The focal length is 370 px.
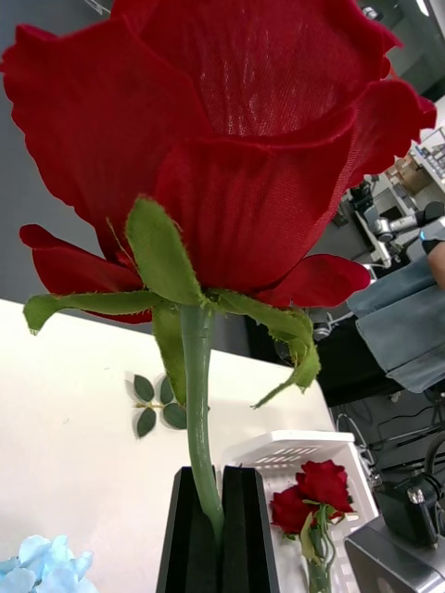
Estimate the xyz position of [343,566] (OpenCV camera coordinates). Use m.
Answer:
(0.215, 0.473, 0.629)

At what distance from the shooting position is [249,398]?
0.737 meters

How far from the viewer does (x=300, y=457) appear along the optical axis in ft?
2.227

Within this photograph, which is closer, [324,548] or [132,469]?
[132,469]

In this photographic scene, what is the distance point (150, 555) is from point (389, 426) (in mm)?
2974

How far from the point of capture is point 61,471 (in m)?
0.423

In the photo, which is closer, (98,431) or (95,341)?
(98,431)

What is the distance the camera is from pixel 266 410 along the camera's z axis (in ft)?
2.480

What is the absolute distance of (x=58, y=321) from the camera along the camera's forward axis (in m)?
0.523

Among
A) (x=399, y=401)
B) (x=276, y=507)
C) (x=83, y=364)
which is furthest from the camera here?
(x=399, y=401)

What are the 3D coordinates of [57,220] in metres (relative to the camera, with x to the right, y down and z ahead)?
(-0.746, -0.349, 1.662)

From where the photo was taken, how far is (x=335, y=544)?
2.118 feet

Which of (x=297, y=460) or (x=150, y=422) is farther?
(x=297, y=460)

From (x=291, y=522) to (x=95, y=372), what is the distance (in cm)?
38.9

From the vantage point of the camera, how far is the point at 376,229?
203.7cm

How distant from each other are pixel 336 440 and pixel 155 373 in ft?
1.129

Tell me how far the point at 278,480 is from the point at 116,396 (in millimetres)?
343

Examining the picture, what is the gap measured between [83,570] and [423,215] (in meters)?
2.110

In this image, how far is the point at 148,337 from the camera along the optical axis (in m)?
0.629

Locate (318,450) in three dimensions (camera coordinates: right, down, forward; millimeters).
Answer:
(182, 287, 673)

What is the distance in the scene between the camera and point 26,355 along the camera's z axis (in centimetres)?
46.5

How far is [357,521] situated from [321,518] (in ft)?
0.403

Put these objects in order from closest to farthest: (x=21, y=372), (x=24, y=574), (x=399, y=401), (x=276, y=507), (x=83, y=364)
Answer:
1. (x=24, y=574)
2. (x=21, y=372)
3. (x=83, y=364)
4. (x=276, y=507)
5. (x=399, y=401)
